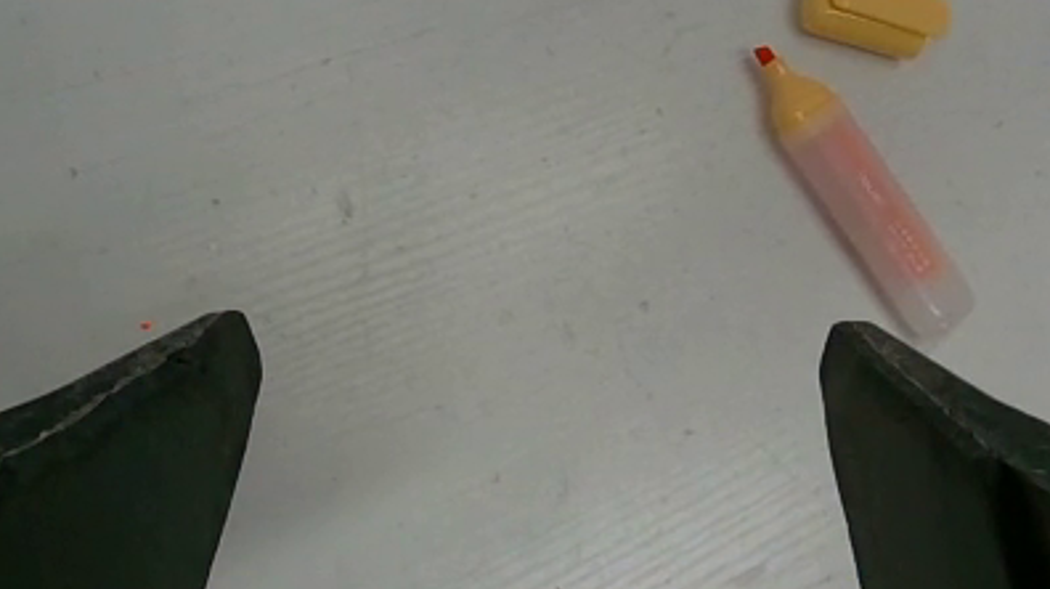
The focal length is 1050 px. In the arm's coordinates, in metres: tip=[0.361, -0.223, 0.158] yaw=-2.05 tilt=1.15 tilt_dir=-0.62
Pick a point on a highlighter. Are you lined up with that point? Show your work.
Highlighter: pixel (847, 176)
Spot straight below the gripper: (398, 407)
Offset right in the picture ≈ 0.129 m
Offset up in the picture ≈ 0.072 m
Picture right, in the arm's axes = (cos(yaw), sin(yaw)) = (cos(-2.05), sin(-2.05)) = (-0.461, -0.887)
Picture up, in the arm's axes = (-sin(yaw), cos(yaw)) = (0.887, -0.461)
Move = offset right × picture right + offset up × picture up = 0.129 × (-0.461, -0.887) + 0.072 × (0.887, -0.461) = (0.004, -0.148) m
Target = tip + move = (0.361, -0.223) + (0.004, -0.148) = (0.365, -0.371) m
Distance to move = √(0.004² + (-0.148)²) = 0.148 m
Lined up (within 0.02 m)? 0.148 ≥ 0.02, so no
